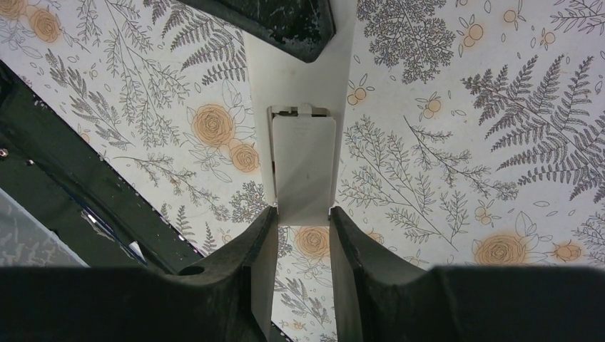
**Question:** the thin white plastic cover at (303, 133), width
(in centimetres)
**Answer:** 2.4 cm

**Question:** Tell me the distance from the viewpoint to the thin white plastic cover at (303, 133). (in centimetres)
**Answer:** 12.0 cm

